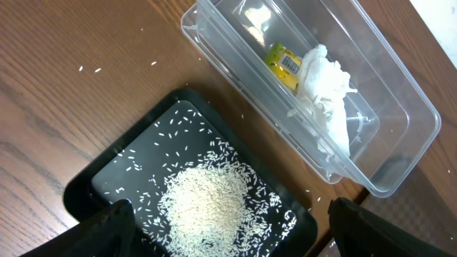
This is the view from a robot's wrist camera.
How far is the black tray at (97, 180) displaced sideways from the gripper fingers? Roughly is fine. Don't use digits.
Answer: left by sixteen centimetres
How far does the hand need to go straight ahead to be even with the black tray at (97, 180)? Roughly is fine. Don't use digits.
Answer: fifteen centimetres
